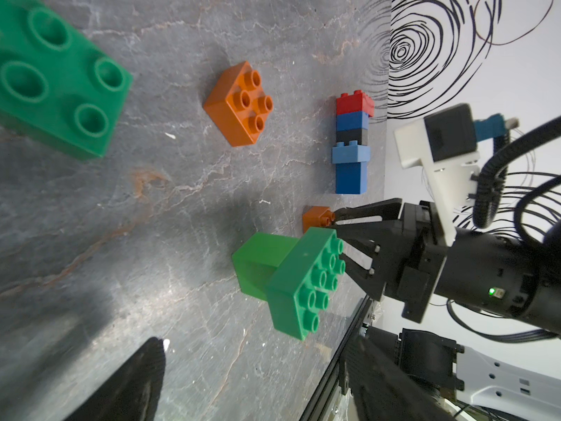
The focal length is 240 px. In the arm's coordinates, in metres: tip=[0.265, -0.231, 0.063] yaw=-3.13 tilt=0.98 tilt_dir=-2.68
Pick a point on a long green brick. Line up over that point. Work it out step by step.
Long green brick: at (5, 59)
Where the gripper would land: (172, 306)
Offset right in the image ≈ -0.059 m
Offset up in the image ≈ 0.092 m
Image right, in the arm's axes = (cos(yaw), sin(yaw)) = (cos(-3.13), sin(-3.13)) = (-1.000, -0.012)
Image up, in the arm's axes = (-sin(yaw), cos(yaw)) = (0.012, -1.000)
Move = offset right × image right + offset up × image up = -0.059 × (-1.000, -0.012) + 0.092 × (0.012, -1.000) = (0.060, -0.091) m
Target = tip + move = (0.265, -0.231) + (0.060, -0.091) = (0.325, -0.322) m
Length of the move = √(0.060² + (-0.091)²) = 0.109 m
Lined up already (within 0.02 m)? 0.109 ≥ 0.02, so no
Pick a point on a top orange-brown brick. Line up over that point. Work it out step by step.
Top orange-brown brick: at (239, 106)
Where the gripper would land: (172, 306)
Offset right in the image ≈ 0.030 m
Offset up in the image ≈ 0.102 m
Image right, in the arm's axes = (cos(yaw), sin(yaw)) = (cos(-3.13), sin(-3.13)) = (-1.000, -0.012)
Image up, in the arm's axes = (-sin(yaw), cos(yaw)) = (0.012, -1.000)
Move = offset right × image right + offset up × image up = 0.030 × (-1.000, -0.012) + 0.102 × (0.012, -1.000) = (-0.029, -0.102) m
Target = tip + move = (0.265, -0.231) + (-0.029, -0.102) = (0.236, -0.333) m
Length of the move = √((-0.029)² + (-0.102)²) = 0.106 m
Lined up already (within 0.02 m)? 0.106 ≥ 0.02, so no
